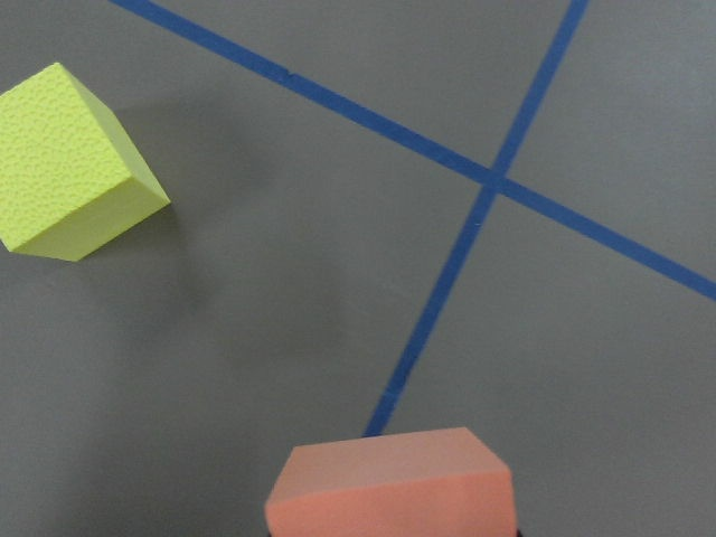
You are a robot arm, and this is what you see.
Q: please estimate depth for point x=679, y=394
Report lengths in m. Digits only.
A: 0.307
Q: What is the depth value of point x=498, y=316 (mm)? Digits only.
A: 296
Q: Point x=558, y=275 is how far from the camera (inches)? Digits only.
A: 11.8
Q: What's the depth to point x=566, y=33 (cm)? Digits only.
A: 30.2
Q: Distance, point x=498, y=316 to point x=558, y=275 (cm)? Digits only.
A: 4.3
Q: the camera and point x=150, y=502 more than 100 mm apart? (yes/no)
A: Yes
